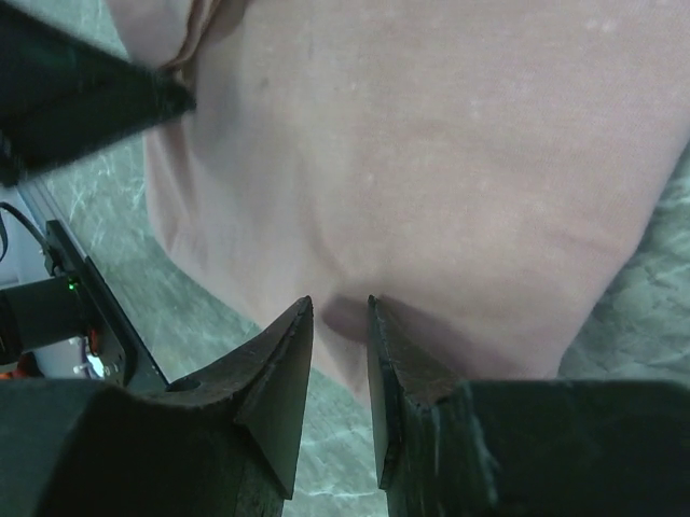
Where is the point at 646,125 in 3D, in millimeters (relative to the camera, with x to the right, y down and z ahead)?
(66, -30, 95)

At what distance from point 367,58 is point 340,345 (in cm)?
11.1

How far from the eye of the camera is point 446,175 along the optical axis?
5.16 inches

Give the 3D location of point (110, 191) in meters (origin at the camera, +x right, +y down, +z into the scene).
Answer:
(-0.195, -0.052, 0.337)

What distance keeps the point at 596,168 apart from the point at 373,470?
15.9 centimetres

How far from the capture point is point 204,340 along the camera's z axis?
28.1 centimetres

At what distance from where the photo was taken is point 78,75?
167 mm

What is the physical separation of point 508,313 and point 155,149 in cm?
21.4

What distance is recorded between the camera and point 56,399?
33 mm

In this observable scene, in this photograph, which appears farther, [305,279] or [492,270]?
[305,279]

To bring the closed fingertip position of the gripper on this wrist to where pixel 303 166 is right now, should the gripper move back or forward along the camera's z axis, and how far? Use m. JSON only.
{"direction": "forward", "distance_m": 0.022}

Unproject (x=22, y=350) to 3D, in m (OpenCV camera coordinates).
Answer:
(-0.295, 0.084, 0.372)

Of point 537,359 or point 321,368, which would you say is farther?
point 321,368

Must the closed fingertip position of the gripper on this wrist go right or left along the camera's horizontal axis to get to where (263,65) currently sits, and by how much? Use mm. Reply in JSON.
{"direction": "left", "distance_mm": 32}

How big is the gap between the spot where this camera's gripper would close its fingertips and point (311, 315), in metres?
0.011

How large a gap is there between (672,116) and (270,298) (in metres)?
0.169

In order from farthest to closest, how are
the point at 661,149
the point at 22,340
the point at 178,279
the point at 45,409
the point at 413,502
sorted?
1. the point at 22,340
2. the point at 178,279
3. the point at 661,149
4. the point at 413,502
5. the point at 45,409

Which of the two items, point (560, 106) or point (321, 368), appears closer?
point (560, 106)

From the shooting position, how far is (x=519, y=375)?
129 mm

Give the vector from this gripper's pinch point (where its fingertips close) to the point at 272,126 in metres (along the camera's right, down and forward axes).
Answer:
(-0.029, -0.073, 0.029)

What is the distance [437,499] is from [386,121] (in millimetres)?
119

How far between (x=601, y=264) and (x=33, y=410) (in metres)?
0.116

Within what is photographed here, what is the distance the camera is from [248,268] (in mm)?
215

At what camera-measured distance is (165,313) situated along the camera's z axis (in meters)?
0.315

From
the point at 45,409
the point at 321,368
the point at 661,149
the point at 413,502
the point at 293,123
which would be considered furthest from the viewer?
the point at 321,368

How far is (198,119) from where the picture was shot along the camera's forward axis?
0.697 ft

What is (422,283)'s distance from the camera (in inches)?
5.66
